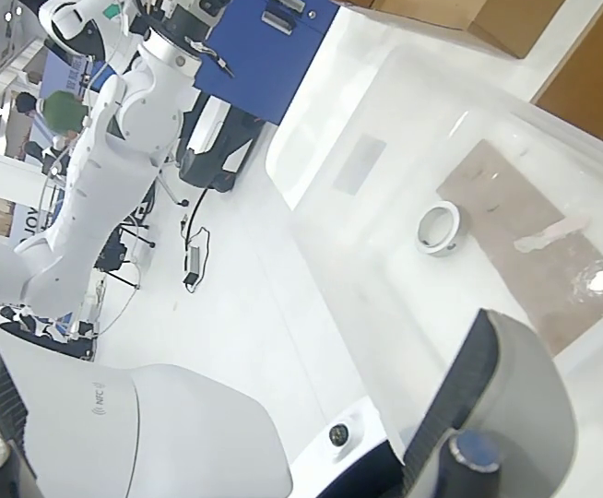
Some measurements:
What is the direct line distance between point x=560, y=238 and point x=170, y=95? In inches, please. No need to be exact. A straight line from point x=560, y=238 to point x=170, y=95 would be 17 inches long.
How far is point x=602, y=152 from where the picture was taken? In inches, please. No need to be exact. The depth of point x=602, y=152 is 10 inches.
How far off is point x=425, y=43 from whoever took this picture? In inches, please. No need to be exact. Along the camera's viewing axis, point x=425, y=43 is 22 inches out.
Can you tell how far point x=560, y=238 is from the camera? In inches, please. No need to be exact. Point x=560, y=238 is at a depth of 14 inches.
What's the 3D distance point x=425, y=43 to point x=64, y=231? In inches, please. No need to be exact. Measured in 3D, the distance from point x=425, y=43 to point x=64, y=231 is 20 inches.
